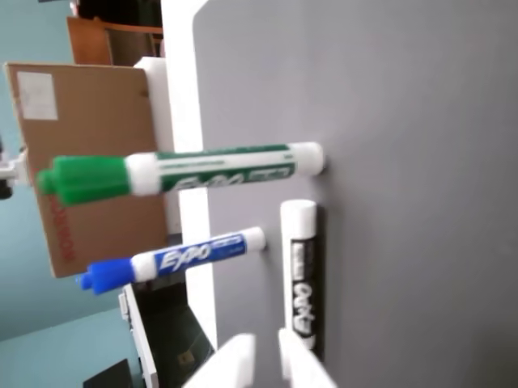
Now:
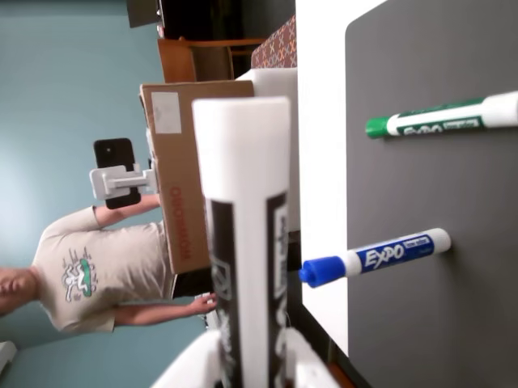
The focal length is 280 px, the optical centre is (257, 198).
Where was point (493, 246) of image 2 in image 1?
hidden
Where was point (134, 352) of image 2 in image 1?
[46, 364]
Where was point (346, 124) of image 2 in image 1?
[201, 119]
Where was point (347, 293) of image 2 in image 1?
[212, 291]
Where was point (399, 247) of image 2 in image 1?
[205, 247]
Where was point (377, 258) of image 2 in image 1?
[177, 259]
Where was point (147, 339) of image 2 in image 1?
[61, 348]
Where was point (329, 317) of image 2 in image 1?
[204, 316]
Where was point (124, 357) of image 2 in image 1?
[34, 370]
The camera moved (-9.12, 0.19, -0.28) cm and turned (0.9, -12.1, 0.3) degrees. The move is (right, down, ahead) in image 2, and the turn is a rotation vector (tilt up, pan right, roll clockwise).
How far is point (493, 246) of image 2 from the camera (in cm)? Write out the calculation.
In image 1: hidden, so can't triangulate
Depth: about 17.8 cm
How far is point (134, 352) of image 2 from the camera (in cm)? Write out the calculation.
In image 1: (46, 364)
Lens distortion: small
Corrected for the turn = (46, 364) rotated by (-0.9, 12.1, -0.3) degrees = (126, 350)
Parallax in x = 126 - 134 = -8 px, too small to triangulate
Depth: about 243.2 cm
